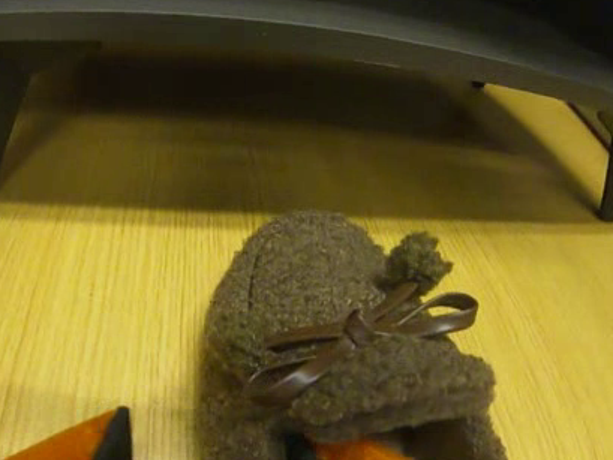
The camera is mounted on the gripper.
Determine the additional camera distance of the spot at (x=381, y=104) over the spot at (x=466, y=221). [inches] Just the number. 4.3
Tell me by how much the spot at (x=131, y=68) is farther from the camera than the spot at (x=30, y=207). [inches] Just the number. 6.1
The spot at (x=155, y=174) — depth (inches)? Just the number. 11.4
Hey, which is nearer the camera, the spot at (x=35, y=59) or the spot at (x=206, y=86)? spot at (x=35, y=59)
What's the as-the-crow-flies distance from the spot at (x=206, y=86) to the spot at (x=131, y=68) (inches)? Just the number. 3.2
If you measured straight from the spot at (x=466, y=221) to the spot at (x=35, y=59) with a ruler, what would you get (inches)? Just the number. 11.8
